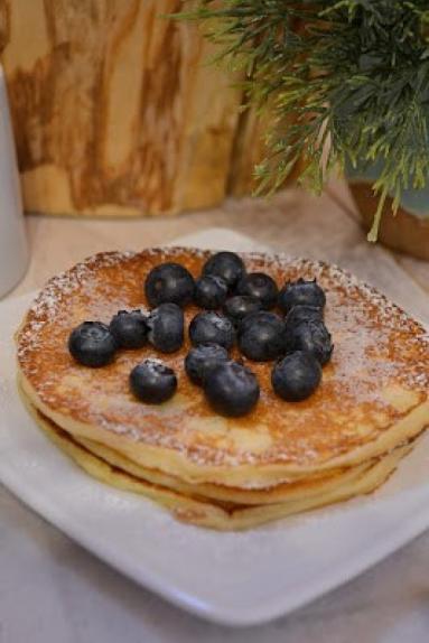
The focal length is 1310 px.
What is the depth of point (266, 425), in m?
0.389
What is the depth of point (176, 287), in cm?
44.0
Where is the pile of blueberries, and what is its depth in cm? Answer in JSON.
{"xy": [218, 335], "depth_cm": 41.4}
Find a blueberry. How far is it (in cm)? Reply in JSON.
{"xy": [232, 389], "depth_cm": 38.3}
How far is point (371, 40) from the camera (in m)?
0.438
